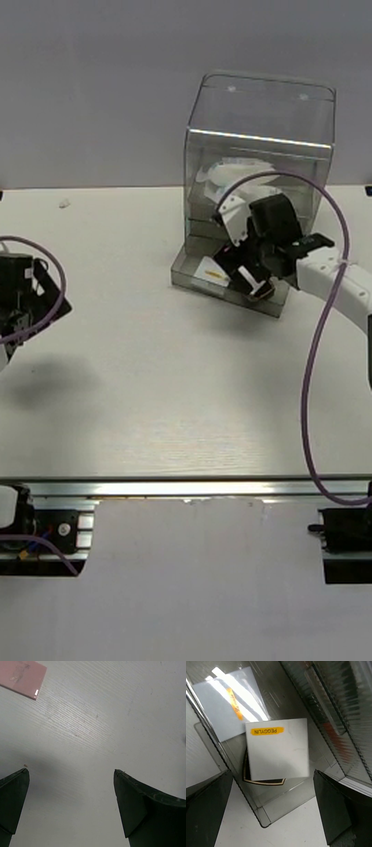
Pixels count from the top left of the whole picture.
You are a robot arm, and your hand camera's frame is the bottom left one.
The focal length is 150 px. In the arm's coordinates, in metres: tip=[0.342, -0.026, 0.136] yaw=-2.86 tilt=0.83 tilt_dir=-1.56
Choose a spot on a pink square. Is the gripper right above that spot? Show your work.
Pink square: at (17, 678)
Spot straight below the gripper: (53, 758)
Offset right in the picture ≈ -0.056 m
Offset up in the picture ≈ 0.127 m
Picture right, in the arm's axes = (cos(yaw), sin(yaw)) = (cos(-2.86), sin(-2.86)) = (-0.961, -0.278)
Picture up, in the arm's axes = (-sin(yaw), cos(yaw)) = (0.278, -0.961)
Move = offset right · picture right + offset up · picture up = -0.056 · (-0.961, -0.278) + 0.127 · (0.278, -0.961) = (0.089, -0.106) m
Target = tip + move = (0.342, -0.026) + (0.089, -0.106) = (0.431, -0.132) m
Length of the move = √(0.089² + (-0.106)²) = 0.138 m
Lined up (within 0.02 m)? 0.138 ≥ 0.02, so no
